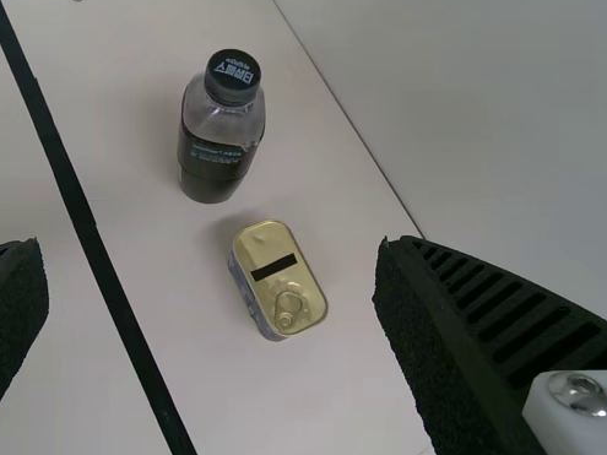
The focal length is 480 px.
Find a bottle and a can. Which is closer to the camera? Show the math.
Bottle: pixel (222, 122), depth ≈ 36.2 cm
Can: pixel (285, 299), depth ≈ 40.8 cm
Comparison: 36.2 < 40.8
Closer: bottle
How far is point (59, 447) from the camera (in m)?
0.373
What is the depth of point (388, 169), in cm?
52.7
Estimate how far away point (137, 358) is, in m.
0.410
